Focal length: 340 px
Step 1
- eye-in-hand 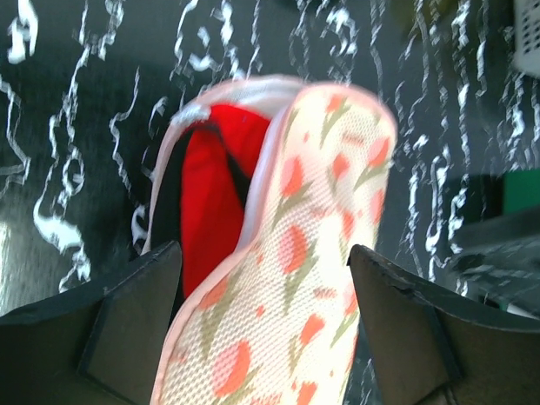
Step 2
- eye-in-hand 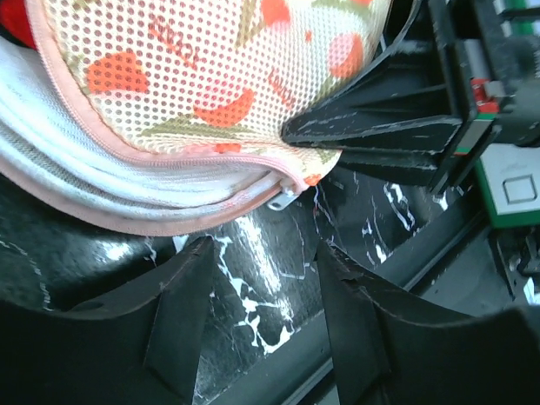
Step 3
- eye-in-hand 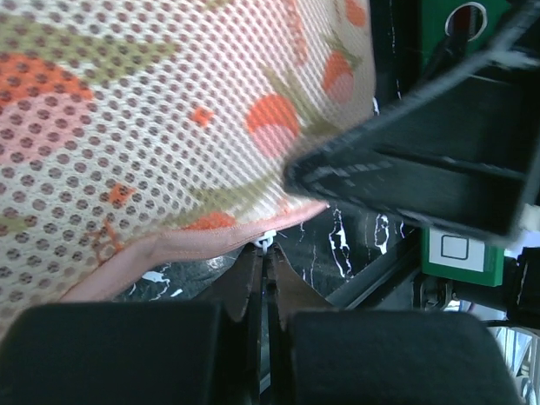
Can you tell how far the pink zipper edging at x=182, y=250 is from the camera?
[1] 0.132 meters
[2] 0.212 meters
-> [1]
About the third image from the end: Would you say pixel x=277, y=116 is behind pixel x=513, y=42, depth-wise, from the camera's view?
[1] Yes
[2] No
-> [2]
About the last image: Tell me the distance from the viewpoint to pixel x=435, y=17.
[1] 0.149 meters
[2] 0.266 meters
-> [2]
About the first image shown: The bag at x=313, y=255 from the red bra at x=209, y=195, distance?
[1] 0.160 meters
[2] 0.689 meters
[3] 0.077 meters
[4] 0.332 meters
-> [3]
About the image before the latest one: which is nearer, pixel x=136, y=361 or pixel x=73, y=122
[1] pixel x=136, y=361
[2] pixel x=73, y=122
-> [1]
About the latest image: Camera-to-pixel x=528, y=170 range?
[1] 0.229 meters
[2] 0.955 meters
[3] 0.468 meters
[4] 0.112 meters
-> [4]
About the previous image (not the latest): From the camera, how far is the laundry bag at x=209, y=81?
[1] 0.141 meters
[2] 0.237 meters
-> [1]
